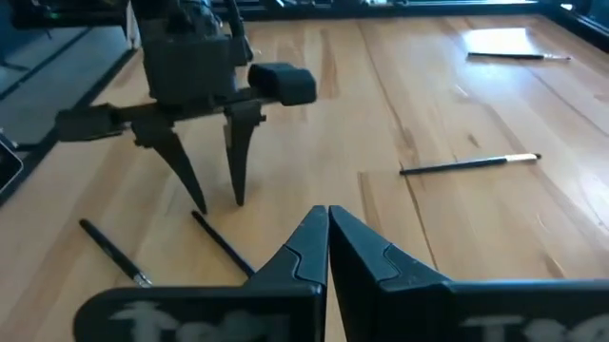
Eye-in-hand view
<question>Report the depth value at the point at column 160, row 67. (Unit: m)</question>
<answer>0.189 m.</answer>
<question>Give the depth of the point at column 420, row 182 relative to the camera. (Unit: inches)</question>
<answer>11.2 in.</answer>
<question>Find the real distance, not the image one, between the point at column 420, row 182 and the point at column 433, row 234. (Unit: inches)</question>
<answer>2.2 in.</answer>
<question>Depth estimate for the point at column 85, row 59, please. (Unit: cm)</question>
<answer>241.4 cm.</answer>
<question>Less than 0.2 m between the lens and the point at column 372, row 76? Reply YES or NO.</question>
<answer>NO.</answer>
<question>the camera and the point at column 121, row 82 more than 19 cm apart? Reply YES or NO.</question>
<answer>YES.</answer>
